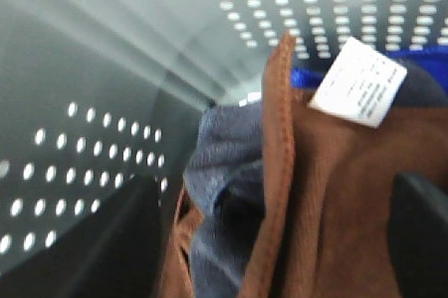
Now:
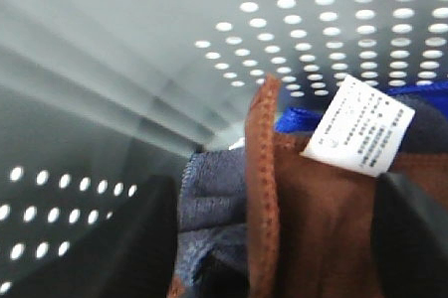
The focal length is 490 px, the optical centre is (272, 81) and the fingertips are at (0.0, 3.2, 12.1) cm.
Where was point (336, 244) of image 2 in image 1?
[337, 179]
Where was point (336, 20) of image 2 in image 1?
out of view
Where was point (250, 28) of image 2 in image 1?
out of view
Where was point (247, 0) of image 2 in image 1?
out of view
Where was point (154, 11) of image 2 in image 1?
out of view
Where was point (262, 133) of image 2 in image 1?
[280, 81]
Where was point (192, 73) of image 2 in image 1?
[213, 31]
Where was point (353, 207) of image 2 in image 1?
[353, 150]
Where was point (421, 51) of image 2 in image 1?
[415, 17]
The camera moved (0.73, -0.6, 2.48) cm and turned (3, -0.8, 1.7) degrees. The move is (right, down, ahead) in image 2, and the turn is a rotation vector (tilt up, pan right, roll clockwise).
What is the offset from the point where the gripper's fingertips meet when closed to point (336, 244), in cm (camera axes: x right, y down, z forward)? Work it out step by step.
Match in image 1: (337, 179)
Lens distortion: small
Corrected for the turn = (337, 179) rotated by (-3, 0.8, -1.7) degrees = (348, 204)
Disparity in y = 204 - 244 = -40 px
Pixels from centre = 204 - 81 = 123 px
Depth = (focal length · move down - pixels from centre · move ahead) / disparity = (490 · (-0.6) - 123 · 2.48) / (-40) = (-294 - 305.04) / (-40) = -599.04 / (-40) = 15.0 cm
Right of the camera = (x - centre x) · depth / focal length = (336 - 272) · 15.0 / 490 = 2.0 cm
Down from the camera = (y - centre y) · depth / focal length = (244 - 81) · 15.0 / 490 = 5.0 cm
Offset = (right, down, depth) - fingertips = (2.0, 5.0, 15.0) - (0.0, 3.2, 12.1) = (2.0, 1.8, 2.9) cm
Is that point where the fingertips would close? no
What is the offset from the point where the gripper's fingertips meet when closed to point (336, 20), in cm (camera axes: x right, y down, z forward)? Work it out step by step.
Match in image 1: out of view, so can't triangulate
Estimated depth ≈ 14.0 cm
Right of the camera = (x - centre x) · depth / focal length = (336 - 272) · 14.0 / 490 = 1.8 cm
Down from the camera = (y - centre y) · depth / focal length = (20 - 81) · 14.0 / 490 = -1.7 cm
Offset = (right, down, depth) - fingertips = (1.8, -1.7, 14.0) - (0.0, 3.2, 12.1) = (1.8, -4.9, 1.9) cm
Is that point where the fingertips would close? no
